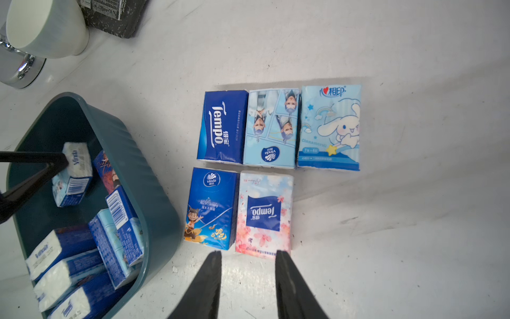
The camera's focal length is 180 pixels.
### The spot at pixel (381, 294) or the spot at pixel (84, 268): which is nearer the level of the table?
the spot at pixel (381, 294)

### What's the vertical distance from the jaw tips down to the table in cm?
10.1 cm

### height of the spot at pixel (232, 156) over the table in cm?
2.7 cm

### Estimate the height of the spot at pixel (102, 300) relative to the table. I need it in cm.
6.6 cm

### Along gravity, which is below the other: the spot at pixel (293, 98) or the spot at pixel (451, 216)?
the spot at pixel (451, 216)

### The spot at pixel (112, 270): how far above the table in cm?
5.5 cm

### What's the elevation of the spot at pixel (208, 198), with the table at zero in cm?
2.8 cm

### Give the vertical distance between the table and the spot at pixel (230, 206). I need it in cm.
2.7 cm

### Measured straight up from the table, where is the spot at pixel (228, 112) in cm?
3.0 cm

